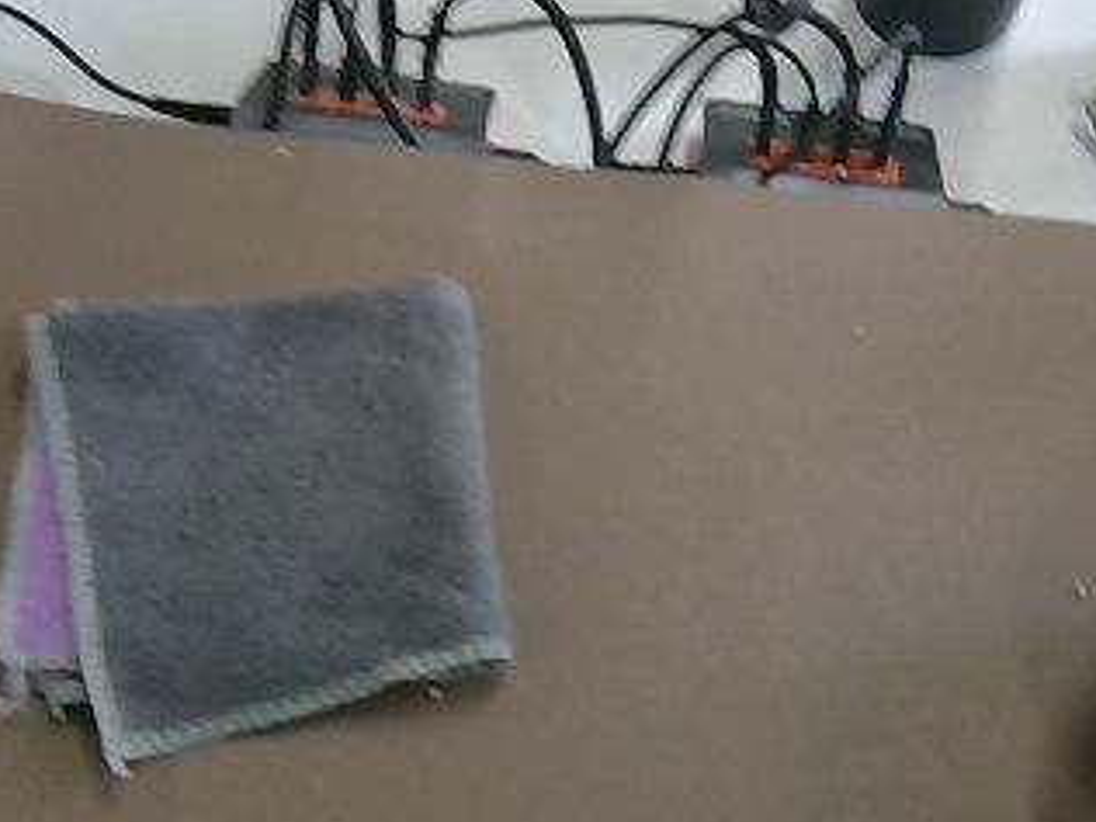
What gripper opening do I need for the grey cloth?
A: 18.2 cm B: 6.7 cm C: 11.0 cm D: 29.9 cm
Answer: C: 11.0 cm
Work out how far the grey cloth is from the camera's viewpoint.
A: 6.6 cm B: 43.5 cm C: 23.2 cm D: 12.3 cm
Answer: B: 43.5 cm
